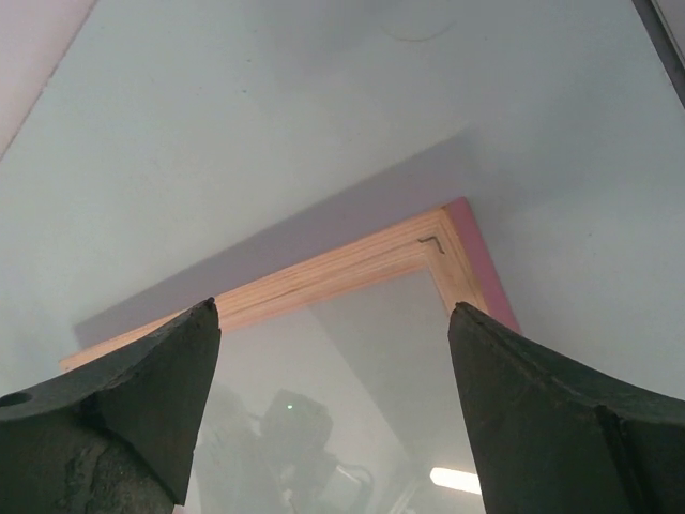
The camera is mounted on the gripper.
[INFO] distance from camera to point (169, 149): 25 cm
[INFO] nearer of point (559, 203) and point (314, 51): Point (559, 203)
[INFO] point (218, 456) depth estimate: 30 cm
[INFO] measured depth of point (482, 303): 17 cm
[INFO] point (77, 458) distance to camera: 7 cm
